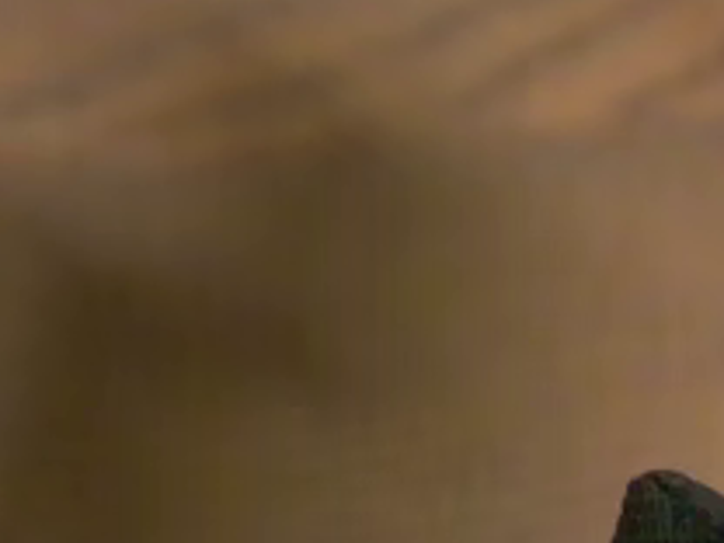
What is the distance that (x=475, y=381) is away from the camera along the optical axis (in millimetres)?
284

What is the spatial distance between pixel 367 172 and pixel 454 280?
0.034 metres

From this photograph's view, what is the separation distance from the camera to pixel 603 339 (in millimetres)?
298

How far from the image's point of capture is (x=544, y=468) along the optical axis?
0.280 meters

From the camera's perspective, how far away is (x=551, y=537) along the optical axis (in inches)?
10.80

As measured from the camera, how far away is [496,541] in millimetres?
270

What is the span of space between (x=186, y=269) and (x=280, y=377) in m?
0.034

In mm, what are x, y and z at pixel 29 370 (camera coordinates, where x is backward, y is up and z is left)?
(-254, -23, 75)

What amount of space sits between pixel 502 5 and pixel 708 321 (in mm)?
100

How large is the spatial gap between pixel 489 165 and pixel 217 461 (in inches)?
4.25

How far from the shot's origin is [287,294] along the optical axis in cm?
28.0

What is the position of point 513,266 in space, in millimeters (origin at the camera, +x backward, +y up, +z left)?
(-300, 2, -35)

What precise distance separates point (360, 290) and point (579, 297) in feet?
0.179

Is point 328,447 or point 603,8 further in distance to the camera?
point 603,8

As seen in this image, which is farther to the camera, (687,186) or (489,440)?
(687,186)

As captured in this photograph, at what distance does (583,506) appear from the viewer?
0.917ft

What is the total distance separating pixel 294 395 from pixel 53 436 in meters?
0.056

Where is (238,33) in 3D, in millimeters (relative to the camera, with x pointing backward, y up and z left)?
(-305, 65, 33)

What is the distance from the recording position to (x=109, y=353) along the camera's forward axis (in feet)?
0.856

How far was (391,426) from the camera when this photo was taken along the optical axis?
0.899ft
